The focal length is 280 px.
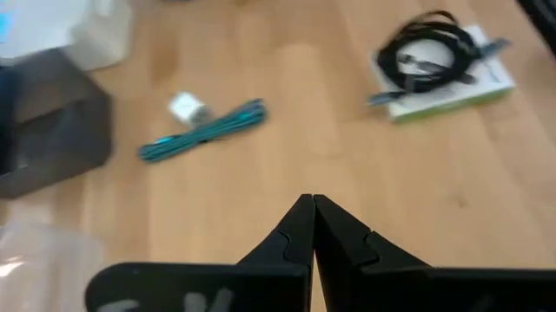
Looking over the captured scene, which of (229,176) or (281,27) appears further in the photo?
(281,27)

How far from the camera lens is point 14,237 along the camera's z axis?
0.301m

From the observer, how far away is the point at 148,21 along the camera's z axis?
45.0 centimetres

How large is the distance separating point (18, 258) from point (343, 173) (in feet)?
1.202

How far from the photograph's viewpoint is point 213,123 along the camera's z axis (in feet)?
1.124

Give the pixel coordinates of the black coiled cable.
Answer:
[434, 56]

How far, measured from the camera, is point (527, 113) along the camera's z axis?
0.277m

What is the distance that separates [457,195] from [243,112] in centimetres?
24.1

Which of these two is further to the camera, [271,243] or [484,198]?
[484,198]

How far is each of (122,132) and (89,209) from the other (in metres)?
0.108

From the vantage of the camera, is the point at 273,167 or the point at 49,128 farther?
the point at 49,128

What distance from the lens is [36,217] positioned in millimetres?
366

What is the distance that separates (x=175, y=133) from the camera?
1.185ft

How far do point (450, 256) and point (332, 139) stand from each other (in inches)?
6.20

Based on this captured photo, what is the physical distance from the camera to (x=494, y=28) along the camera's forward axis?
0.316 m

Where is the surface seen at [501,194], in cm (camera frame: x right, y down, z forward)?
(20.5, 3.3, 25.8)

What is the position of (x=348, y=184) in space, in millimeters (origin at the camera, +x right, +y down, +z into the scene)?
(71, 26, 291)

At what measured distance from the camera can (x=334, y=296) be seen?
77 mm

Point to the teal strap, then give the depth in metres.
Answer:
(204, 138), 0.339 metres
